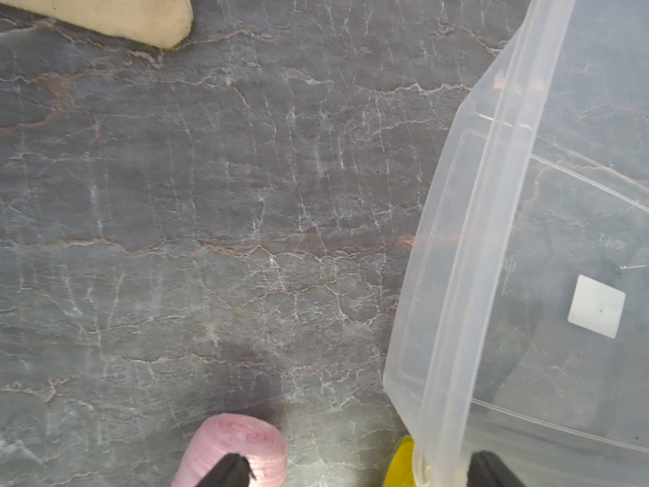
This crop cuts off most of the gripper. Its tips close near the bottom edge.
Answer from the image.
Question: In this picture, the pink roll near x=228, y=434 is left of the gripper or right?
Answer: left

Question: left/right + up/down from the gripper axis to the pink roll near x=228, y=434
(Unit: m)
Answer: 0.054 metres left, 0.030 metres down

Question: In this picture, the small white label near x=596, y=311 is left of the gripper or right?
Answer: right

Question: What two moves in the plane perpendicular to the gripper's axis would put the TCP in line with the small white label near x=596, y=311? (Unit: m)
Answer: 0.166 metres right, 0.026 metres down

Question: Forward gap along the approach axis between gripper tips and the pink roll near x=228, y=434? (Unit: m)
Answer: 0.038 metres

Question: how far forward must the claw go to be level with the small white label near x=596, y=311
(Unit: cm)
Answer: 12.7 centimetres

